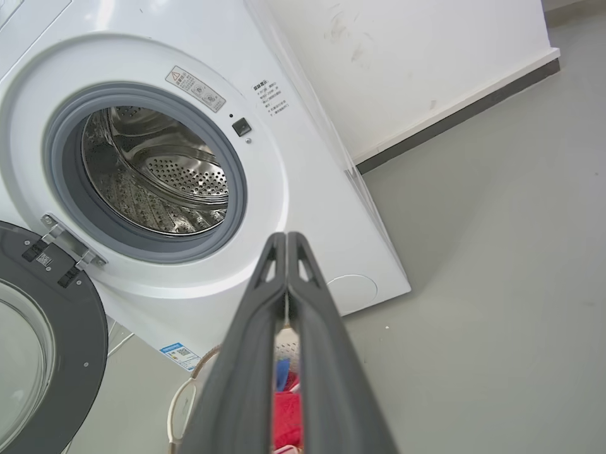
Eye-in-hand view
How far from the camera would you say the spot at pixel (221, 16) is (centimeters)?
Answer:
Around 37cm
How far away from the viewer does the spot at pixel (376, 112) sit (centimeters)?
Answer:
Around 103cm
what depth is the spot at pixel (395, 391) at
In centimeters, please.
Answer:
Around 56cm
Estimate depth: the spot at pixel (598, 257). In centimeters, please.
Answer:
Around 55cm
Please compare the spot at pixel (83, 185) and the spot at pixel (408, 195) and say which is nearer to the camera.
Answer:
The spot at pixel (83, 185)
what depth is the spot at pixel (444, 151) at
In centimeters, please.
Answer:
Around 99cm
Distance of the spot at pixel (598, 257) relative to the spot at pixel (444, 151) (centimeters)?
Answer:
Around 53cm
